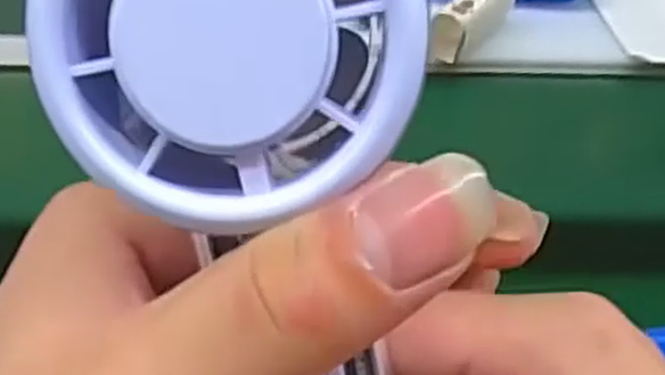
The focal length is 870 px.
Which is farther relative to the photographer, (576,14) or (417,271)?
(576,14)

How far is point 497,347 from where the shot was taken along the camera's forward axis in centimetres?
17.3

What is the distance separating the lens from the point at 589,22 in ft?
2.681

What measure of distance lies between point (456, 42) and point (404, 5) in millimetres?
608

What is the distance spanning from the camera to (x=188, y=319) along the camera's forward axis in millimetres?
128

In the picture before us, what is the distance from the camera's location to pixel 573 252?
49.16 inches

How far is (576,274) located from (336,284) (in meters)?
1.190

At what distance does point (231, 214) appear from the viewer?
0.429ft

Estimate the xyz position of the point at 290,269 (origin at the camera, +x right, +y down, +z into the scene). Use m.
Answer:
(-0.006, 0.012, 0.124)

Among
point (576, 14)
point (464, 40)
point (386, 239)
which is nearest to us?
point (386, 239)

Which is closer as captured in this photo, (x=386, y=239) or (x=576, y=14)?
(x=386, y=239)

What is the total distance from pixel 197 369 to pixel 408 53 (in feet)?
0.182

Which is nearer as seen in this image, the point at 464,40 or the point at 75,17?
the point at 75,17

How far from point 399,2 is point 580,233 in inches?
45.59

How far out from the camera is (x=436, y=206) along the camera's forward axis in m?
0.122

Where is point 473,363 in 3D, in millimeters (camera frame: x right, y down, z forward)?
(28, 35, 173)

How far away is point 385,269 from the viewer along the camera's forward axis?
0.123 metres

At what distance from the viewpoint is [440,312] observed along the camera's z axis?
18.0 centimetres

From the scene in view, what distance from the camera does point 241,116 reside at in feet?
0.414

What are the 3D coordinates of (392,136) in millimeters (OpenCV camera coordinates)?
(9, -7, 130)

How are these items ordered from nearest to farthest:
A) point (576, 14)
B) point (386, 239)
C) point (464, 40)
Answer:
point (386, 239) → point (464, 40) → point (576, 14)

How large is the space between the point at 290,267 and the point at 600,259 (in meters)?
1.171
